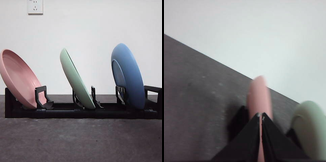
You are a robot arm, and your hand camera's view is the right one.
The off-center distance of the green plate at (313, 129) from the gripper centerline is 11.6 cm to the right.
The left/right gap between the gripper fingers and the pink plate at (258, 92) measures 0.4 cm to the left.
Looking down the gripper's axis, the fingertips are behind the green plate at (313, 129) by 17.5 cm.
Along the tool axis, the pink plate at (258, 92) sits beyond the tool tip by 16.2 cm.
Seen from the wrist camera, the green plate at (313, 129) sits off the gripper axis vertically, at 14.8 cm down.
